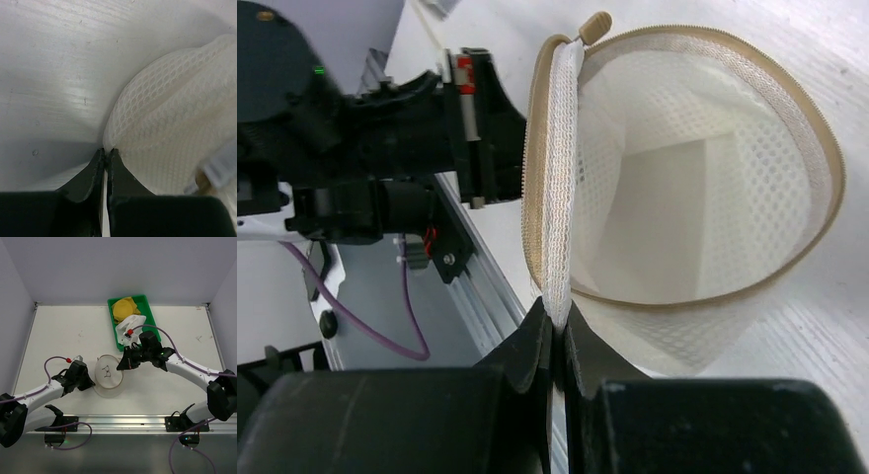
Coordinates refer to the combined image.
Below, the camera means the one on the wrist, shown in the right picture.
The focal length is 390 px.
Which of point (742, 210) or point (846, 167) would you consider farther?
point (742, 210)

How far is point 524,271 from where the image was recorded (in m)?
0.38

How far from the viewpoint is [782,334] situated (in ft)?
0.74

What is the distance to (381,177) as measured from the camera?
0.25 meters

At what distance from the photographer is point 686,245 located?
0.818 ft

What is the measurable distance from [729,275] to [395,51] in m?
0.54

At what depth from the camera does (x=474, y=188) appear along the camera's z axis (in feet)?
0.83

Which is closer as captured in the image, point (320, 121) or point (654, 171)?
point (320, 121)

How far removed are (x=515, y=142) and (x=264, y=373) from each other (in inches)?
70.54

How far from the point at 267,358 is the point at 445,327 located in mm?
1520

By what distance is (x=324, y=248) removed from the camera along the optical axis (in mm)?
724

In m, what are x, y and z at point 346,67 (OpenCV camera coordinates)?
(-0.331, -0.272, 0.594)

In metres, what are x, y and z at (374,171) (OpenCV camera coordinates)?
(-0.116, -0.045, 0.241)

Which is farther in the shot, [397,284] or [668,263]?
[397,284]

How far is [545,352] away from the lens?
89 mm

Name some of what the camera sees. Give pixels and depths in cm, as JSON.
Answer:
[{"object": "zipper", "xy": [819, 148], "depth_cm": 20.3}]

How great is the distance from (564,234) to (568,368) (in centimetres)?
4.1

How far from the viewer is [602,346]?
0.09 m
